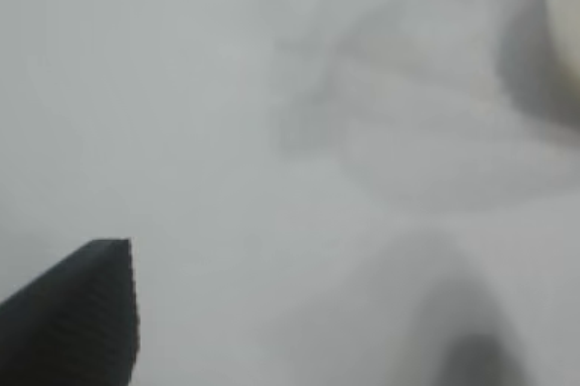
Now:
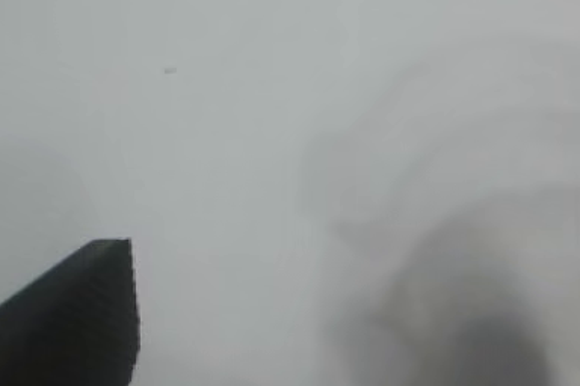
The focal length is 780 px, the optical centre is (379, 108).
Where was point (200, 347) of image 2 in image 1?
[201, 106]
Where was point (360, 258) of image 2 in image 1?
[318, 25]
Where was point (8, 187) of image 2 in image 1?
[10, 25]
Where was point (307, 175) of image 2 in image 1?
out of view
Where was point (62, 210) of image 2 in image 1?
[63, 33]
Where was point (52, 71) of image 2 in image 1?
out of view
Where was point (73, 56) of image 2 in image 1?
out of view
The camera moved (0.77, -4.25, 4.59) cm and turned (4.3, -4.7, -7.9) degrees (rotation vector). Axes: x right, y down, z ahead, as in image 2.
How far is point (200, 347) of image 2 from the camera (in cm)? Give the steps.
In image 1: (201, 106)
Lens distortion: small
With the camera's turn undone = (201, 106) rotated by (-4.3, 4.7, 7.9) degrees = (265, 144)
Parallax in y = 144 − 347 = -203 px
Pixels from centre = 144 − 108 = 36 px
Depth = (focal length × move down − pixels from centre × move ahead) / parallax = (780 × (-4.25) − 36 × 4.59) / (-203) = (-3315 − 165.24) / (-203) = -3480.24 / (-203) = 17.1 cm
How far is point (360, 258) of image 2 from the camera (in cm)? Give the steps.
In image 1: (318, 25)
Lens distortion: small
With the camera's turn undone = (318, 25) rotated by (-4.3, 4.7, 7.9) degrees = (390, 81)
Parallax in y = 81 − 258 = -177 px
Pixels from centre = 81 − 108 = -27 px
Depth = (focal length × move down − pixels from centre × move ahead) / parallax = (780 × (-4.25) − (-27) × 4.59) / (-177) = (-3315 − (-123.93)) / (-177) = -3191.07 / (-177) = 18.0 cm
